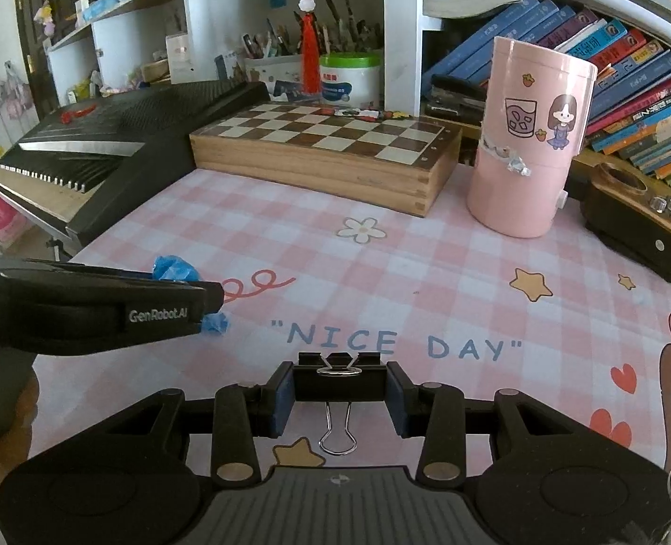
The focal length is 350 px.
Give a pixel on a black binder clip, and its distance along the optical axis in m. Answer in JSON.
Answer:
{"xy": [338, 382], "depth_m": 0.124}

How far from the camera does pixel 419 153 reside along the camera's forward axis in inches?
11.37

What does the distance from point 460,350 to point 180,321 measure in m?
0.15

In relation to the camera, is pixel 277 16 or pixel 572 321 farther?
pixel 277 16

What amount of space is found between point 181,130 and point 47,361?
317 mm

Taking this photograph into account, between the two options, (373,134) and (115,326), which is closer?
(115,326)

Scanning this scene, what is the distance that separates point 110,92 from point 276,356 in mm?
835

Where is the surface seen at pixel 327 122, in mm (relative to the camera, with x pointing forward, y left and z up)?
(359, 8, 164)

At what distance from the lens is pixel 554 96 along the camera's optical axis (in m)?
0.19

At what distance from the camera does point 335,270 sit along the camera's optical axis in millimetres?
248

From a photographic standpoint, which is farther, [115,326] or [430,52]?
[430,52]

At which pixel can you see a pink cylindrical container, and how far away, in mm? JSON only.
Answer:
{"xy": [529, 138], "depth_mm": 217}

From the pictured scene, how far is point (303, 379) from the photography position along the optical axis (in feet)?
0.41

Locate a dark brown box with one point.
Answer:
(642, 223)

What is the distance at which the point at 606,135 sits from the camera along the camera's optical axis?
331mm

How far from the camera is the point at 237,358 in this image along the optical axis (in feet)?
0.64

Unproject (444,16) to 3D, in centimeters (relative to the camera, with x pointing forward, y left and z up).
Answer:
(31.6, -12.5, 30.0)

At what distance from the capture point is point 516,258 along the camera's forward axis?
0.25m

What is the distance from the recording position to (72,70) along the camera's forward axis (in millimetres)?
802

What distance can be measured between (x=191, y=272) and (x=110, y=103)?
2.187ft
